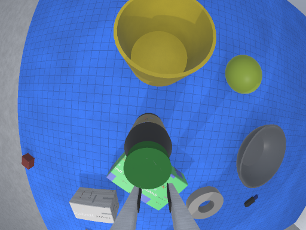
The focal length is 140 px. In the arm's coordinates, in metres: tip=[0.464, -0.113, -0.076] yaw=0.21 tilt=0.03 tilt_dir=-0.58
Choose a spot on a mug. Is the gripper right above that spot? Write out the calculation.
Mug: at (164, 39)
Going straight down, the gripper lands at: (153, 180)
Offset right in the picture ≈ 0.020 m
Offset up in the picture ≈ 0.197 m
Picture right, in the arm's axes = (cos(yaw), sin(yaw)) = (cos(0.21), sin(0.21)) = (0.978, 0.208)
Picture up, in the arm's axes = (-sin(yaw), cos(yaw)) = (-0.208, 0.978)
Move = offset right × picture right + offset up × picture up = 0.020 × (0.978, 0.208) + 0.197 × (-0.208, 0.978) = (-0.021, 0.197) m
Target = tip + move = (0.464, -0.113) + (-0.021, 0.197) = (0.443, 0.084) m
Length of the move = √((-0.021)² + 0.197²) = 0.198 m
Lined up (within 0.02 m)? 0.198 ≥ 0.02, so no
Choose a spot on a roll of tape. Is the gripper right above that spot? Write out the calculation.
Roll of tape: at (202, 197)
Going straight down, the gripper lands at: (153, 180)
Offset right in the picture ≈ 0.083 m
Offset up in the picture ≈ -0.055 m
Picture right, in the arm's axes = (cos(yaw), sin(yaw)) = (cos(0.21), sin(0.21)) = (0.978, 0.208)
Picture up, in the arm's axes = (-sin(yaw), cos(yaw)) = (-0.208, 0.978)
Move = offset right × picture right + offset up × picture up = 0.083 × (0.978, 0.208) + (-0.055) × (-0.208, 0.978) = (0.093, -0.037) m
Target = tip + move = (0.464, -0.113) + (0.093, -0.037) = (0.557, -0.150) m
Length of the move = √(0.093² + (-0.037)²) = 0.100 m
Lined up (within 0.02 m)? 0.100 ≥ 0.02, so no
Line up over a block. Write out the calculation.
Block: at (27, 161)
Going straight down, the gripper lands at: (153, 180)
Offset right in the picture ≈ -0.242 m
Offset up in the picture ≈ 0.002 m
Picture right, in the arm's axes = (cos(yaw), sin(yaw)) = (cos(0.21), sin(0.21)) = (0.978, 0.208)
Picture up, in the arm's axes = (-sin(yaw), cos(yaw)) = (-0.208, 0.978)
Move = offset right × picture right + offset up × picture up = -0.242 × (0.978, 0.208) + 0.002 × (-0.208, 0.978) = (-0.237, -0.048) m
Target = tip + move = (0.464, -0.113) + (-0.237, -0.048) = (0.227, -0.161) m
Length of the move = √((-0.237)² + (-0.048)²) = 0.242 m
Lined up already (within 0.02 m)? 0.242 ≥ 0.02, so no
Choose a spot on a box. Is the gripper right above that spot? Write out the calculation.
Box: at (95, 204)
Going straight down, the gripper lands at: (153, 180)
Offset right in the picture ≈ -0.089 m
Offset up in the picture ≈ -0.045 m
Picture right, in the arm's axes = (cos(yaw), sin(yaw)) = (cos(0.21), sin(0.21)) = (0.978, 0.208)
Picture up, in the arm's axes = (-sin(yaw), cos(yaw)) = (-0.208, 0.978)
Move = offset right × picture right + offset up × picture up = -0.089 × (0.978, 0.208) + (-0.045) × (-0.208, 0.978) = (-0.078, -0.063) m
Target = tip + move = (0.464, -0.113) + (-0.078, -0.063) = (0.386, -0.176) m
Length of the move = √((-0.078)² + (-0.063)²) = 0.100 m
Lined up (within 0.02 m)? 0.100 ≥ 0.02, so no
